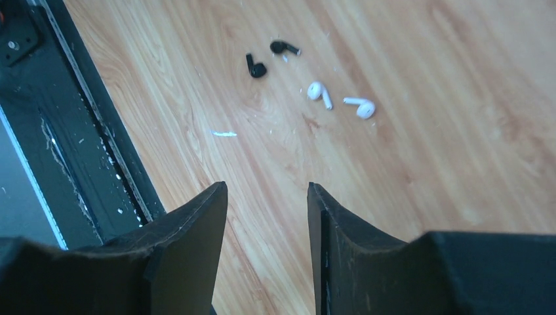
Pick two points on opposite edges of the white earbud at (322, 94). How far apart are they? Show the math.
Physical size ≈ 2.6 cm
Endpoints: (309, 86), (330, 100)
Apparent size = sqrt((330 - 309)^2 + (100 - 86)^2) = 25 px
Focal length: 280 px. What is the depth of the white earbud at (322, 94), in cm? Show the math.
Depth = focal length * physical size / apparent size = 280 * 2.6 / 25 = 29.1 cm
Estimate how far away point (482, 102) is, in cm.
26.2
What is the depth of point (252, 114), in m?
0.311
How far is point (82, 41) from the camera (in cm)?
35.9
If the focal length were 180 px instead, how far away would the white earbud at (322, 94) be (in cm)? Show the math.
Depth = focal length * physical size / apparent size = 180 * 2.6 / 25 = 18.7 cm
